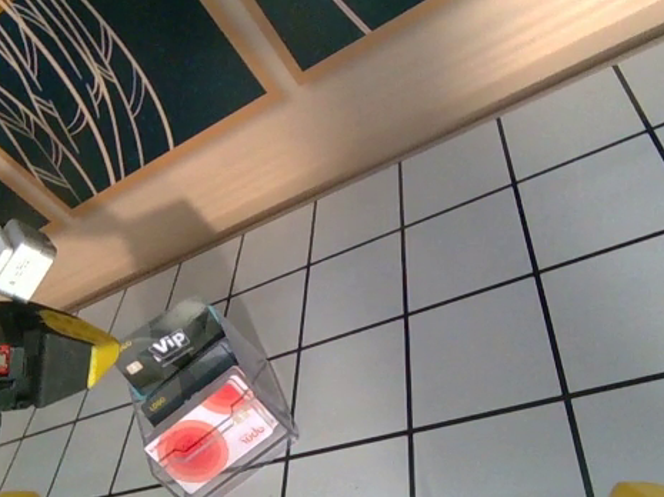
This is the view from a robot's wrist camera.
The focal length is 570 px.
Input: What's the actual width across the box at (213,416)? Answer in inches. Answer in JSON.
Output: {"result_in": 4.6}
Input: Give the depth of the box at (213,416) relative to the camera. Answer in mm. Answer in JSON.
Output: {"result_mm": 426}
